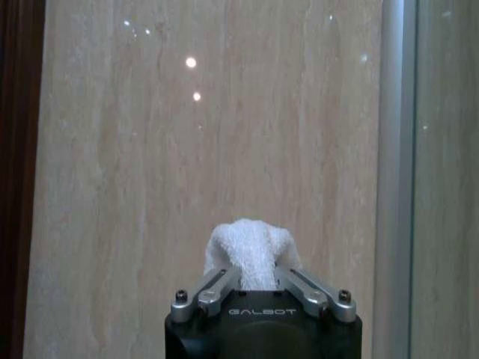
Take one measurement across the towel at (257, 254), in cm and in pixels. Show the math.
Physical size ≈ 7.5 cm
Edges: (205, 254), (298, 254)
Apparent size = 298 − 205 = 93 px
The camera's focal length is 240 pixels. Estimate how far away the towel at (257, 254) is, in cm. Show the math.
Distance = focal length × physical size ÷ apparent size = 240 × 7.5 ÷ 93 = 19.4 cm
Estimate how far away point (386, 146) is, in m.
0.378
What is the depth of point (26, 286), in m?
0.306
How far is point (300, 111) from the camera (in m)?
0.377
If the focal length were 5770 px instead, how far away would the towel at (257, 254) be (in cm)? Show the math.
Distance = focal length × physical size ÷ apparent size = 5770 × 7.5 ÷ 93 = 465.3 cm
